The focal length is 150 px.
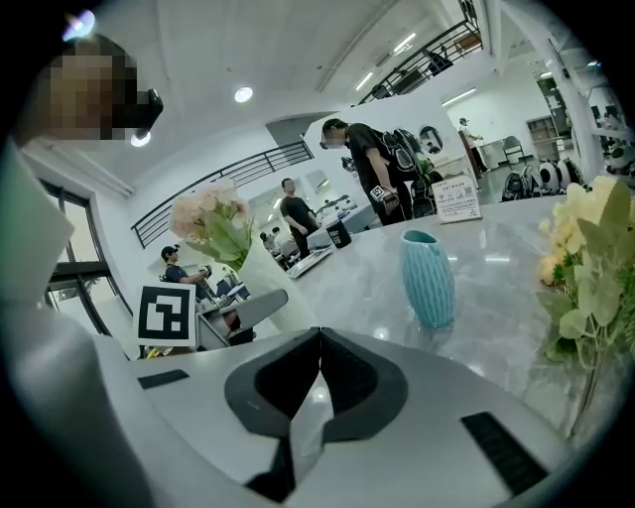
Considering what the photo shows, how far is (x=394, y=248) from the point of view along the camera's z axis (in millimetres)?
409

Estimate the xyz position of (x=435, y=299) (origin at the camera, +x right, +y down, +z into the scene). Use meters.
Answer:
(0.117, 0.044, 0.130)

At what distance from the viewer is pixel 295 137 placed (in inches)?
184.69

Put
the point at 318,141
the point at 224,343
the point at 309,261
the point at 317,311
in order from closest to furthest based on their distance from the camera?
1. the point at 224,343
2. the point at 317,311
3. the point at 309,261
4. the point at 318,141

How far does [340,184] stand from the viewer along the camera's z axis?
4382 mm

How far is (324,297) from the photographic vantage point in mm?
377

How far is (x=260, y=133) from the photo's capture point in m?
4.124

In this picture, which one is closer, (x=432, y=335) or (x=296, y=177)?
(x=432, y=335)

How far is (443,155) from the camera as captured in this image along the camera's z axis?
2.025 metres

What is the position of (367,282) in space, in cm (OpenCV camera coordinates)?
(10.6, 6.0, 33.5)

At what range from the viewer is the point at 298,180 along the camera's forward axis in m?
4.645

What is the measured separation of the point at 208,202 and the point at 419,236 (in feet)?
0.860

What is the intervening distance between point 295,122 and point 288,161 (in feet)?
6.752

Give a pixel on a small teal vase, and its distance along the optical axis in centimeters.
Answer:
(428, 279), 12.7 centimeters

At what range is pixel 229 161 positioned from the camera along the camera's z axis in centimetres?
374.2

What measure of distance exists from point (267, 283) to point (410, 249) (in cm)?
19.6

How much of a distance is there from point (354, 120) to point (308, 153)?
7.795 feet

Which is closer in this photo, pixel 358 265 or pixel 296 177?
pixel 358 265
